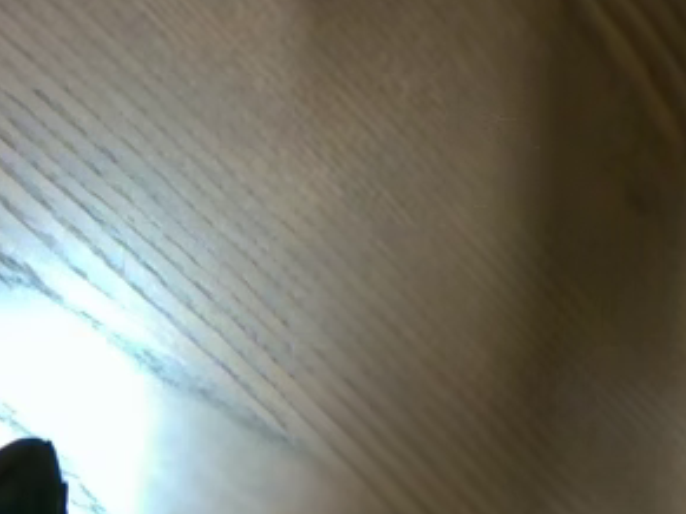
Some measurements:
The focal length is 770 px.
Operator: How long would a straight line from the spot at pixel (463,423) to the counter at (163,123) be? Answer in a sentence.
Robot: The spot at pixel (463,423) and the counter at (163,123) are 15.6 centimeters apart.
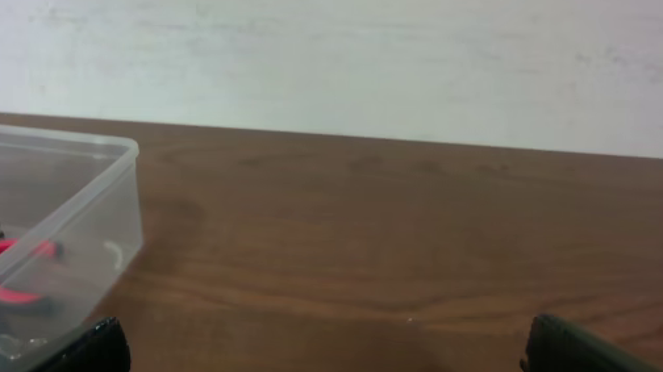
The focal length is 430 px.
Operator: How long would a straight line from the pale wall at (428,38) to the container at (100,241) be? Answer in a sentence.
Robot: The pale wall at (428,38) and the container at (100,241) are 43.3 centimeters apart.
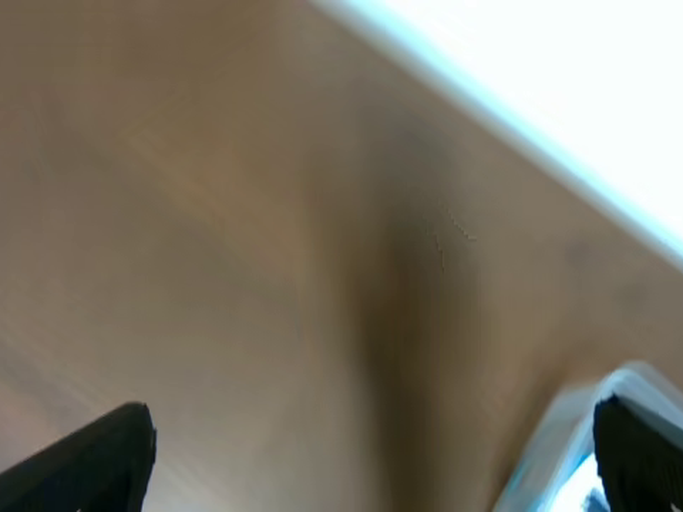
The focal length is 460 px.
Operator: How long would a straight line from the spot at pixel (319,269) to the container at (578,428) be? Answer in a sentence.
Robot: The spot at pixel (319,269) and the container at (578,428) are 27.6 centimeters apart.
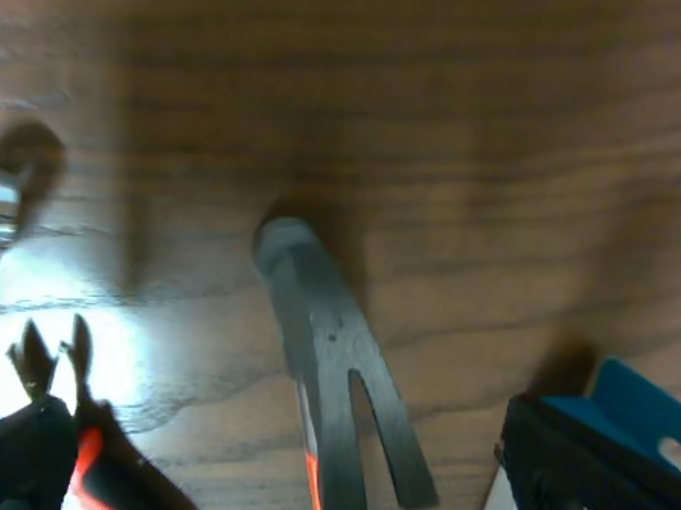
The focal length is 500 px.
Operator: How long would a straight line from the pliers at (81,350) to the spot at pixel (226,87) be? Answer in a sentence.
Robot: The pliers at (81,350) and the spot at pixel (226,87) are 7.2 centimeters apart.
